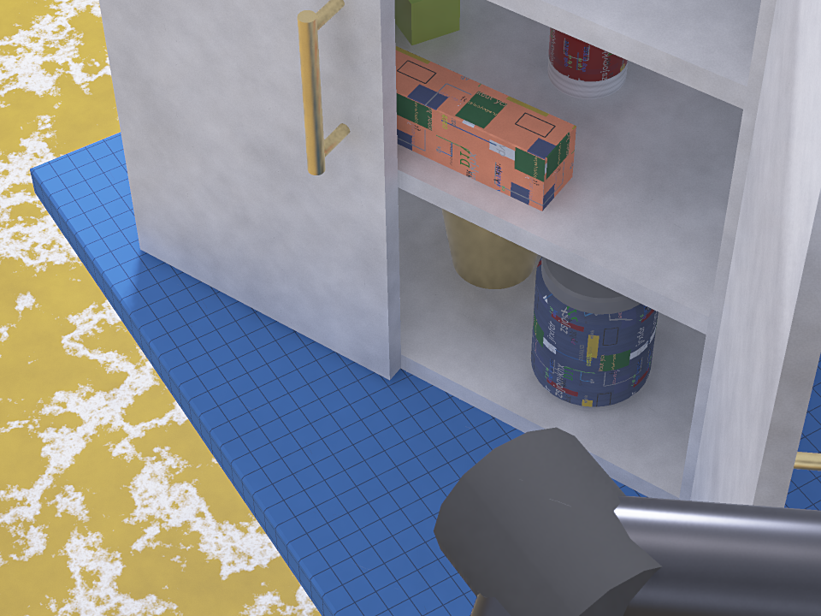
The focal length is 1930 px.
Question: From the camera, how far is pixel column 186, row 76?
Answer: 4.1 feet

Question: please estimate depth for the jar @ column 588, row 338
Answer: 4.1 feet

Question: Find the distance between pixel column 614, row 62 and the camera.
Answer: 4.0 feet

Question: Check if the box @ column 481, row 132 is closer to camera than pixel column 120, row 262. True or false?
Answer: true

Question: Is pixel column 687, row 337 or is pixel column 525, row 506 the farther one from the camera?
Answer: pixel column 687, row 337

